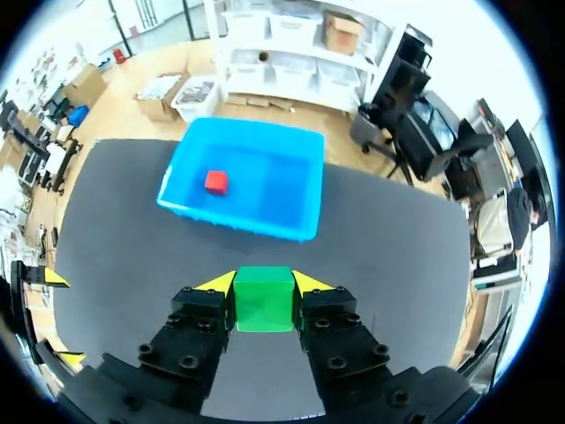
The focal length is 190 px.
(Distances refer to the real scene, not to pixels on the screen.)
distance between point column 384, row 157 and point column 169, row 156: 139 cm
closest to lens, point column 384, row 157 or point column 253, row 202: point column 253, row 202
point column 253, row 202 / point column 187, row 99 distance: 138 cm
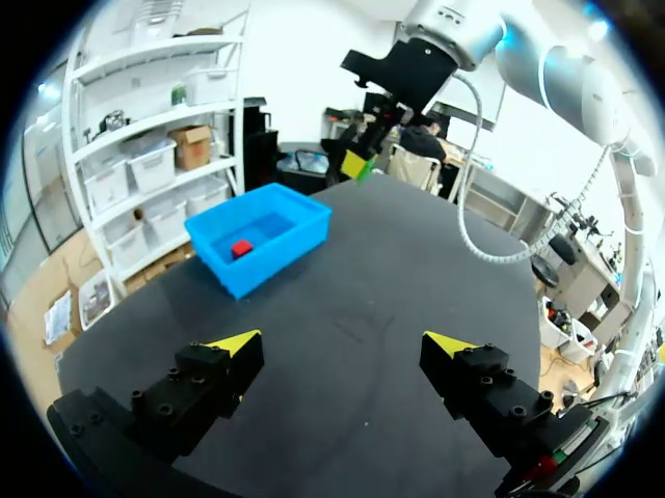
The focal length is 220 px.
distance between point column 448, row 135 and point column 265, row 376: 328 cm
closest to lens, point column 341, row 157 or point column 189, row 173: point column 189, row 173
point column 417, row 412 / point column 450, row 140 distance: 322 cm
